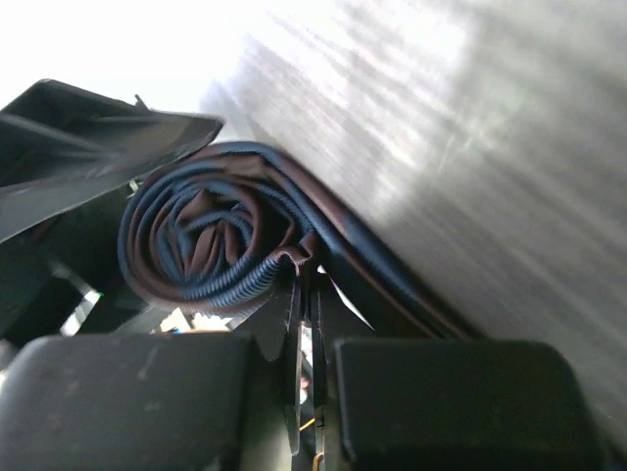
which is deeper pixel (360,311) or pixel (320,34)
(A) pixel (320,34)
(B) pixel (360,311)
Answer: (B) pixel (360,311)
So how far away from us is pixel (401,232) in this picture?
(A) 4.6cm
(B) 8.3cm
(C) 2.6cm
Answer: (B) 8.3cm
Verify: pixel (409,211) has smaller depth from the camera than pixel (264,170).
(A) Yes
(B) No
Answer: (A) Yes
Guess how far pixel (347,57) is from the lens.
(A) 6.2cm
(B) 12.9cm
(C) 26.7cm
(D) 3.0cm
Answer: (A) 6.2cm
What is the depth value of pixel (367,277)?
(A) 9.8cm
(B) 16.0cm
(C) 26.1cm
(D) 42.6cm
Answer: (A) 9.8cm
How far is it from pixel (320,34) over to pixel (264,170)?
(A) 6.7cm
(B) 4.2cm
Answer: (A) 6.7cm
